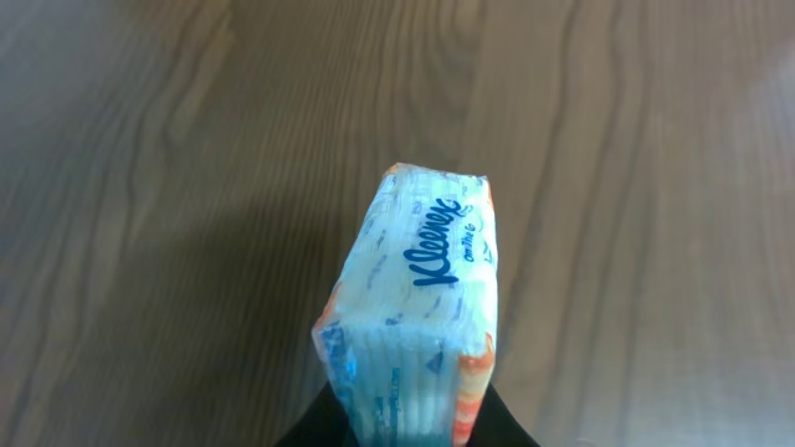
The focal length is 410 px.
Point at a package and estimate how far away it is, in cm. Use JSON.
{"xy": [404, 330], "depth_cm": 5.8}
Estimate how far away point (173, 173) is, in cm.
24.9
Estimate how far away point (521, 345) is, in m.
0.176
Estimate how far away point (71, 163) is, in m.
0.268
